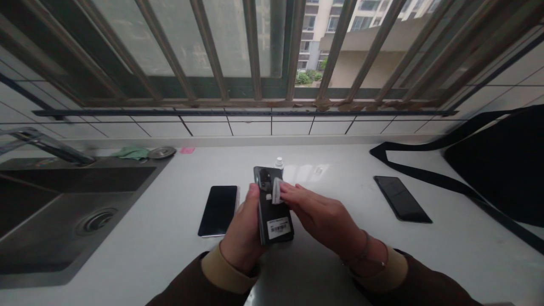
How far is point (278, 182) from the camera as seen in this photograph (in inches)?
10.35

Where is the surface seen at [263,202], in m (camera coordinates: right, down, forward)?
(-0.021, 0.110, 0.228)

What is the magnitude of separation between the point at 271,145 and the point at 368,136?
0.401 m

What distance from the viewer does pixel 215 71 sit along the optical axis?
14.07 inches

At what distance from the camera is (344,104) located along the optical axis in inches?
17.54

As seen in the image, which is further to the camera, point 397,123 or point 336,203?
point 397,123

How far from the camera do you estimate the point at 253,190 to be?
223 millimetres

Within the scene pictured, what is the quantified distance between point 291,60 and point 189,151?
1.682ft

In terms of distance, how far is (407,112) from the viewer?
48.0 cm

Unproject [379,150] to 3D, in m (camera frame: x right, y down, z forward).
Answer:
(0.413, -0.019, 0.547)

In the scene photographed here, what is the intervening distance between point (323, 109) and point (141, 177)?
25.22 inches

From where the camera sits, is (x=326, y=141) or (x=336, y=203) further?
(x=326, y=141)

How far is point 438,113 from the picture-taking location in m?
0.490

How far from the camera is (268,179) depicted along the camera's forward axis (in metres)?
0.260

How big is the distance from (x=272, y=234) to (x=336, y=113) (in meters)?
0.482

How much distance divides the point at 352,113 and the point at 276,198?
0.459 meters

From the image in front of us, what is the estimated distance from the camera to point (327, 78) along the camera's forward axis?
391mm

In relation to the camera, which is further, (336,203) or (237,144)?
(237,144)

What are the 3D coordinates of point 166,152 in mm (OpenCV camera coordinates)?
(-408, -7, 509)

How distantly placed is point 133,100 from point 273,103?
41.8cm

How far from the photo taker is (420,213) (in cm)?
33.6
